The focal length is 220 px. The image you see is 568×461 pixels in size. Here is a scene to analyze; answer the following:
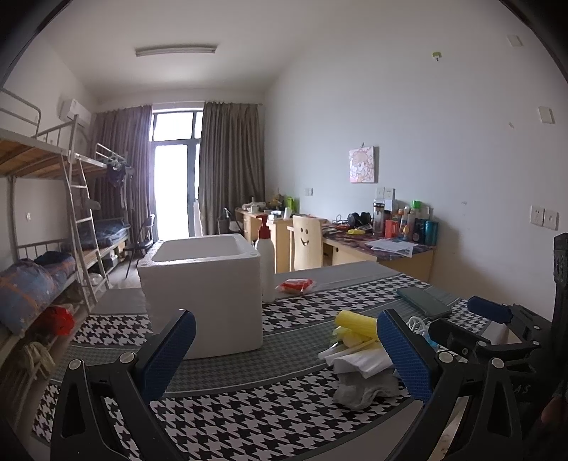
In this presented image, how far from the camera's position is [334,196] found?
2.031 m

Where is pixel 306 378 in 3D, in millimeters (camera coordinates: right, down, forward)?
(29, 184, 265)

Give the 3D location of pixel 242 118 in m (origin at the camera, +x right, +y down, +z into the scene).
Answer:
(-0.791, -2.364, 3.460)

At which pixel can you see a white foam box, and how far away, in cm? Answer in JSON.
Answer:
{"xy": [206, 291], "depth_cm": 27.3}

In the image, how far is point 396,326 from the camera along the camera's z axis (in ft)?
0.285

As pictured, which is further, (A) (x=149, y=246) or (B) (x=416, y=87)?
(A) (x=149, y=246)

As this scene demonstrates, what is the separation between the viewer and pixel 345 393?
214 millimetres

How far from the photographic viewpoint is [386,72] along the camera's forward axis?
1.142 metres

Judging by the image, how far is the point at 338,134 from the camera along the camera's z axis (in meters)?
1.844

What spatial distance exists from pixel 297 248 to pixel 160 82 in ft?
12.134

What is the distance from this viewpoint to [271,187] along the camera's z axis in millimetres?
3549

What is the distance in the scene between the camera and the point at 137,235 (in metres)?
3.013

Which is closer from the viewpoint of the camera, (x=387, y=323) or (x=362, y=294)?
(x=387, y=323)

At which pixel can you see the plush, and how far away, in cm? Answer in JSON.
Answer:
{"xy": [354, 325], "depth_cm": 32.7}

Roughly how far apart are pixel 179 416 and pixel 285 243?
1877mm

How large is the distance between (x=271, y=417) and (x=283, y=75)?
3888mm

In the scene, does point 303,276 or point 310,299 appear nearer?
point 310,299

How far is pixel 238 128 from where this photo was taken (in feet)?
11.408

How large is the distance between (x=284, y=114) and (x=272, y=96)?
0.780 meters
